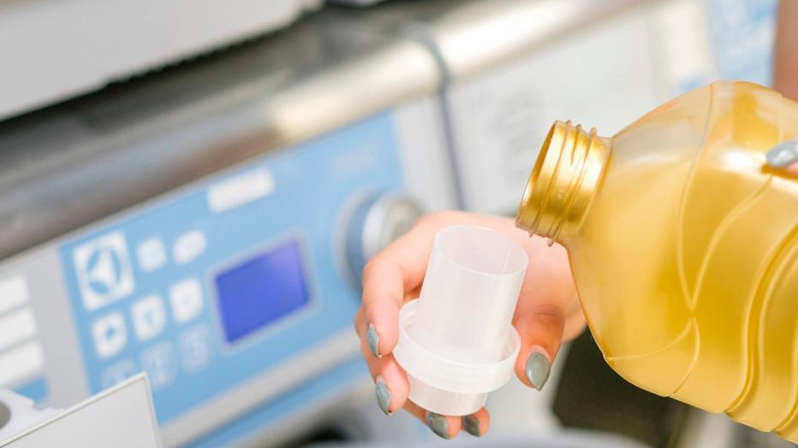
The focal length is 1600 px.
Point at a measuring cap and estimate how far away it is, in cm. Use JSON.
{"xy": [462, 321], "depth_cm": 57.5}
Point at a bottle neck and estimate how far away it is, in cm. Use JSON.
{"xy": [563, 182], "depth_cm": 54.0}
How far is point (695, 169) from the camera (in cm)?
54.9
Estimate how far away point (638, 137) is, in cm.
55.8
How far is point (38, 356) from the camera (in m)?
0.718
